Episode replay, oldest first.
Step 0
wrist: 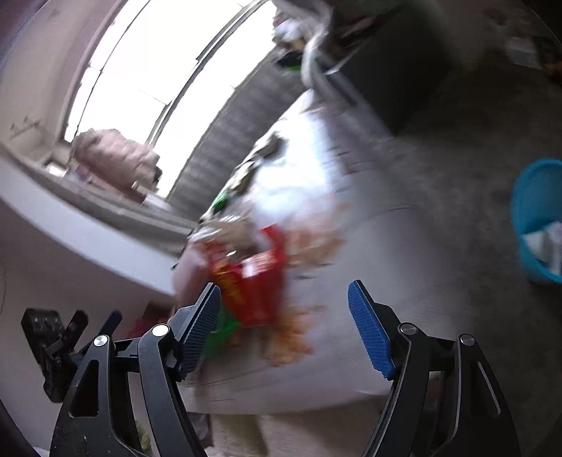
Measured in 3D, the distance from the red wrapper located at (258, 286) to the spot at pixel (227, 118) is 2012 millimeters.
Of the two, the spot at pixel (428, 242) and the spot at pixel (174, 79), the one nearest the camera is the spot at pixel (428, 242).
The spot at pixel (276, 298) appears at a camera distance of 257 millimeters.
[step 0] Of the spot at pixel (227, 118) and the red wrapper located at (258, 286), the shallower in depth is the red wrapper located at (258, 286).
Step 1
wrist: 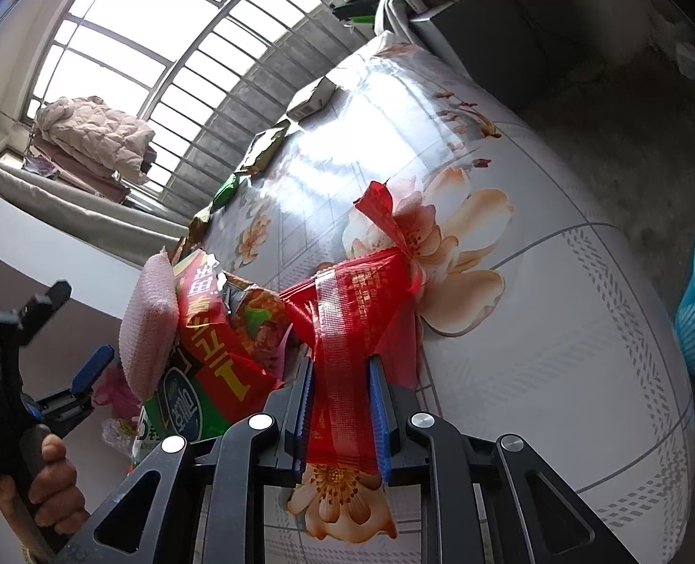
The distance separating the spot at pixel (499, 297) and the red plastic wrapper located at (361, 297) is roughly 60 millimeters.
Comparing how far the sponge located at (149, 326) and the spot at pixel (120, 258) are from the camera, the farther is the spot at pixel (120, 258).
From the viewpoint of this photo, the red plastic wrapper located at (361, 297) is 128 millimeters away.
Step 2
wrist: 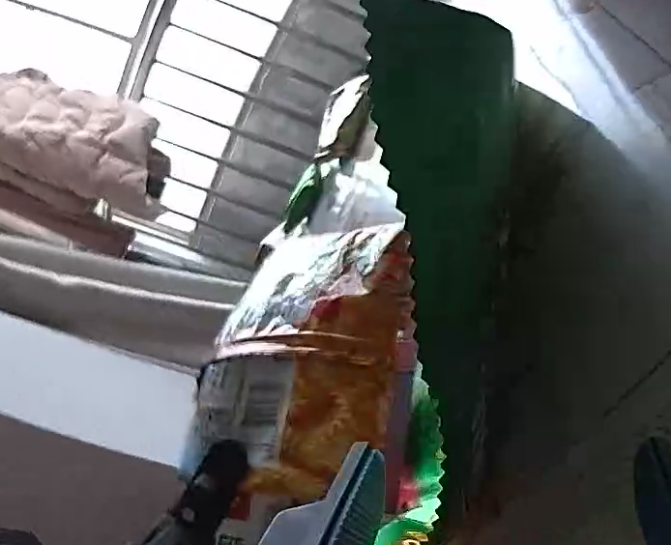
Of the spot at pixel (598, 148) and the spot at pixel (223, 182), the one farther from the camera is the spot at pixel (223, 182).
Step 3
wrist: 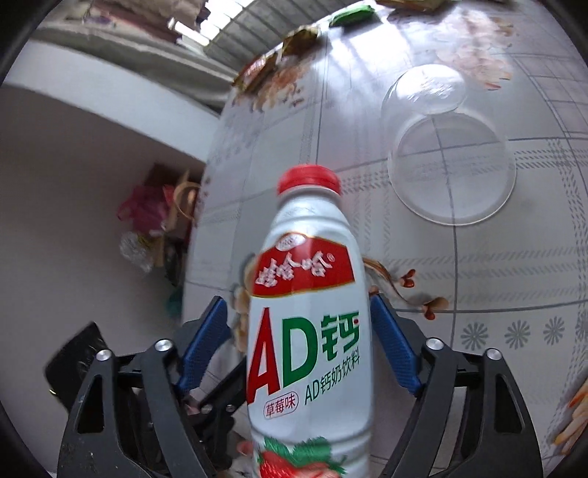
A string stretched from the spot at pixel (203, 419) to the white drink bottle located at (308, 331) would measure 75 millimeters.
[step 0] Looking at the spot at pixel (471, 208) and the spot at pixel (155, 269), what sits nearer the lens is the spot at pixel (471, 208).
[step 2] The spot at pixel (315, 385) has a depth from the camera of 216 millimeters.
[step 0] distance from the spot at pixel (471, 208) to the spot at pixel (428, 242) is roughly 528 millimeters
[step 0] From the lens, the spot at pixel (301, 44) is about 961 millimeters away.
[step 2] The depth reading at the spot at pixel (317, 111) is 2272 millimeters.
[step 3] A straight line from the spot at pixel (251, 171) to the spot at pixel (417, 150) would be 168 millimeters long.
